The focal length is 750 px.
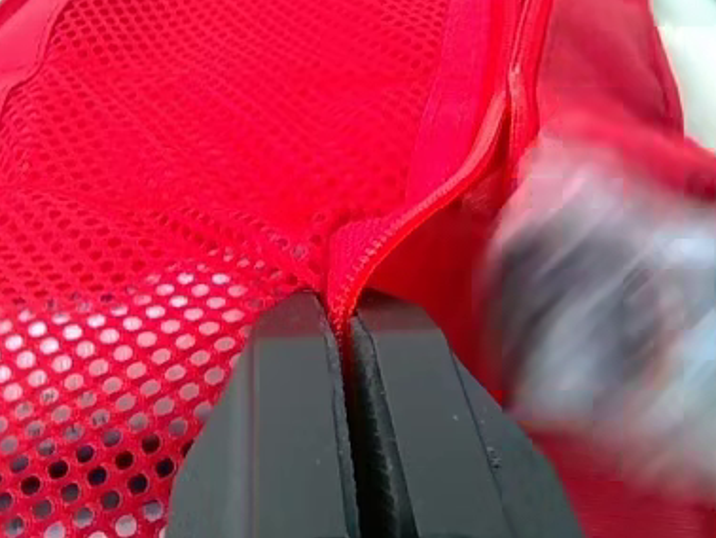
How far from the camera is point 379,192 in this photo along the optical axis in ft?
0.41

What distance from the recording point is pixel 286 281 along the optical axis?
11.0 cm

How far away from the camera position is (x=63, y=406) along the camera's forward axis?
101mm

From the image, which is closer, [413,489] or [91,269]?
[413,489]

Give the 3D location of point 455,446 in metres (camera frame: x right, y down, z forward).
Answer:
(0.008, 0.015, 0.066)

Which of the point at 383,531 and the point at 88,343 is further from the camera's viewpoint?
the point at 88,343

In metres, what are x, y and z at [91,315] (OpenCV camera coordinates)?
(-0.041, 0.007, 0.110)

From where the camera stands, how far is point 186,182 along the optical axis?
12.9cm

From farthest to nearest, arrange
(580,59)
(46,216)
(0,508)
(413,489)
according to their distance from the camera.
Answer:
(580,59)
(46,216)
(0,508)
(413,489)

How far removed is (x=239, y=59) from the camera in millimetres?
156

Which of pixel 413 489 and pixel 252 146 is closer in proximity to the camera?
pixel 413 489

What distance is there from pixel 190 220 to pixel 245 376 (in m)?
0.06

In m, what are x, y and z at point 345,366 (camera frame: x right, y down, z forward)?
(-0.001, 0.010, 0.079)

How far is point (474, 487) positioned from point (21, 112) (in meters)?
0.12

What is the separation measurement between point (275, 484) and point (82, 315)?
0.06 m

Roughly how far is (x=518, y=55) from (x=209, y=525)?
0.12 meters

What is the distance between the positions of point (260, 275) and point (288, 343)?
38 millimetres

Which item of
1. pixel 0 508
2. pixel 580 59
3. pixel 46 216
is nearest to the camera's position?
pixel 0 508

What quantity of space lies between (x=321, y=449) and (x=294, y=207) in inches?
2.57

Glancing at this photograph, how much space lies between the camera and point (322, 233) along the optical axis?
11.9 centimetres

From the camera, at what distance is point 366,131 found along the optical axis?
0.453ft

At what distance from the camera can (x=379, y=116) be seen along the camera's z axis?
0.14 m

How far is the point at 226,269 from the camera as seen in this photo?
0.377ft
